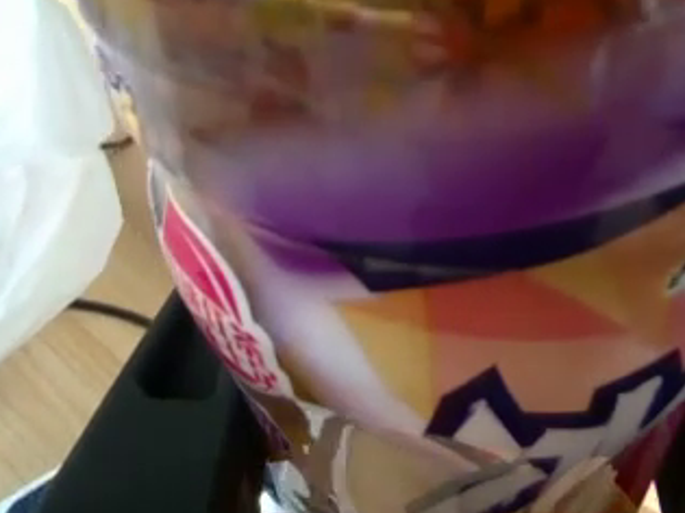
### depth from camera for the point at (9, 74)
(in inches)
Estimated at 9.8 in.

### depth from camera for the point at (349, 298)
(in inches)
Estimated at 2.4 in.

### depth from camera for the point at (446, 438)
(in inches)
Estimated at 2.8 in.

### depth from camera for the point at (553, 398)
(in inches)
Estimated at 2.6 in.

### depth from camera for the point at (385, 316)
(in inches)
Estimated at 2.4 in.

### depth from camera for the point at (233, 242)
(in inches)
Estimated at 2.5 in.

